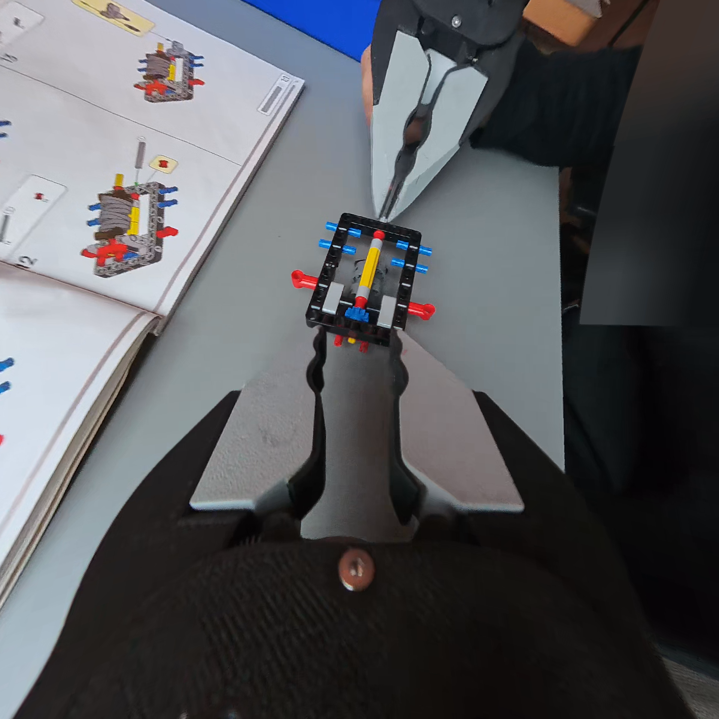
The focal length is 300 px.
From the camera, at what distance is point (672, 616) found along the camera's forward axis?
230mm

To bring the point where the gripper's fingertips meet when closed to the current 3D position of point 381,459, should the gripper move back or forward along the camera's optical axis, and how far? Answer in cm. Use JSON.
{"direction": "forward", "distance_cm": 2.3}

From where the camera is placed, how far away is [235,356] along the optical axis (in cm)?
17.2

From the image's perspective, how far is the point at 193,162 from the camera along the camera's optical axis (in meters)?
0.206

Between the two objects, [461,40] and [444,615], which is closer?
[444,615]

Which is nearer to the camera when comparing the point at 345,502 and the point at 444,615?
the point at 444,615

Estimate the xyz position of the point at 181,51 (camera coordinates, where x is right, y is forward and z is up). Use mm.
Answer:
(-143, 242, 246)

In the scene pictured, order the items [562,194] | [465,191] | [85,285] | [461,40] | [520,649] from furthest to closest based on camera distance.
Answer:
1. [562,194]
2. [465,191]
3. [461,40]
4. [85,285]
5. [520,649]

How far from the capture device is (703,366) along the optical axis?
0.684 ft

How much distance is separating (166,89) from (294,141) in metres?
0.095

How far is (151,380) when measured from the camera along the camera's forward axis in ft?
0.508

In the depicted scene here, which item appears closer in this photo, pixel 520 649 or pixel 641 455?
pixel 520 649

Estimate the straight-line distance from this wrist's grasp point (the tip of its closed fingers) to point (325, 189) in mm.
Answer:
151

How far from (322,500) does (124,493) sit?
9.0 cm

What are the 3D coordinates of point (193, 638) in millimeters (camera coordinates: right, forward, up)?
(-23, 43, -39)

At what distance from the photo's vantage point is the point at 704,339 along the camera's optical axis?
0.697 ft

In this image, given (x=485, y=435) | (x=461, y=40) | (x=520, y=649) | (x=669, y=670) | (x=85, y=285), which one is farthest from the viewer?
(x=669, y=670)

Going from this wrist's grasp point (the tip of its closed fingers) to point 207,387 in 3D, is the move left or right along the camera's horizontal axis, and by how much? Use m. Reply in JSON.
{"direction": "left", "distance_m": 0.081}

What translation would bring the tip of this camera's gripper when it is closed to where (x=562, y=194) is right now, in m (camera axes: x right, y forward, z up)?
(0.293, 0.283, 0.223)

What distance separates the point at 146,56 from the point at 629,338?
443 mm

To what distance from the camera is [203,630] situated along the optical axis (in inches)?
1.71

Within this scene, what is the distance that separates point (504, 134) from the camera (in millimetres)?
310

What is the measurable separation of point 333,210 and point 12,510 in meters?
0.238

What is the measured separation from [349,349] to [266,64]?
27.5 cm

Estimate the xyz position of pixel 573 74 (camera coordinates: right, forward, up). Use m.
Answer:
(0.202, 0.286, 0.270)

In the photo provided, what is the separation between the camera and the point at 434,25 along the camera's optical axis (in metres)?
0.181
